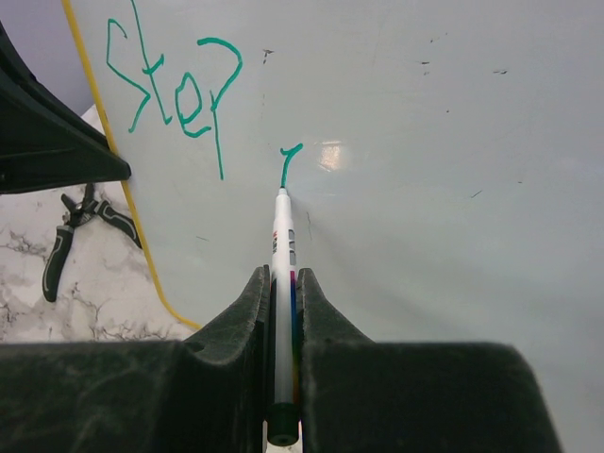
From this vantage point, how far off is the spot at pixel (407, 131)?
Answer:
149 mm
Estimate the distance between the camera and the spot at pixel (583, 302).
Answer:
150 mm
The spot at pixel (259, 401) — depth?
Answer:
87 mm
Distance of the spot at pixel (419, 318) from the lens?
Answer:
200 mm
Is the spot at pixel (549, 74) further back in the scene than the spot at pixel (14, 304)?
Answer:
no
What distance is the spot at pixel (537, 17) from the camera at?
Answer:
112 mm
